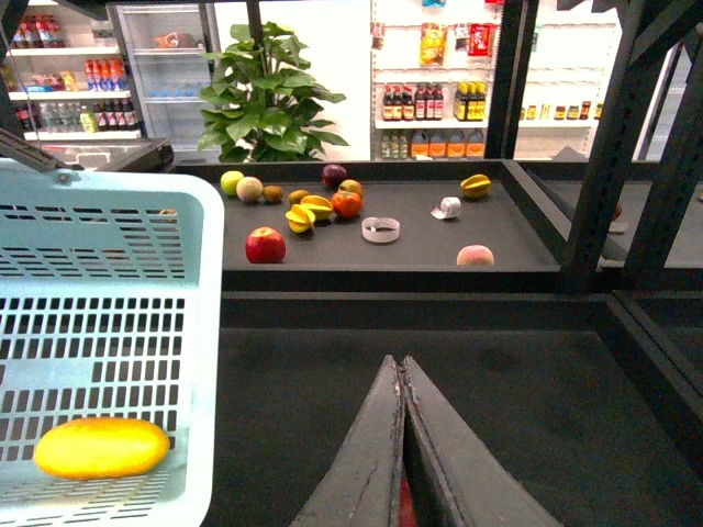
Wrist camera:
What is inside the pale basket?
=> A yellow-orange fruit.
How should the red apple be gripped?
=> Gently, around its sides.
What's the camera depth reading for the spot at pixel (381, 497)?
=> 6.1 cm
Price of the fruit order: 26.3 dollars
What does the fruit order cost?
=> The fruit order costs 26.3 dollars.
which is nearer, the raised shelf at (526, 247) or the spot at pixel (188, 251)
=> The spot at pixel (188, 251)
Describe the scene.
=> A gripper points over a dark display surface in a shop-like space, with a pale basket on the left holding a yellow-orange fruit. Various fruits and a couple of white items sit on a raised dark surface beyond it. Shelves of bottles and packets and a leafy green plant are in the background.
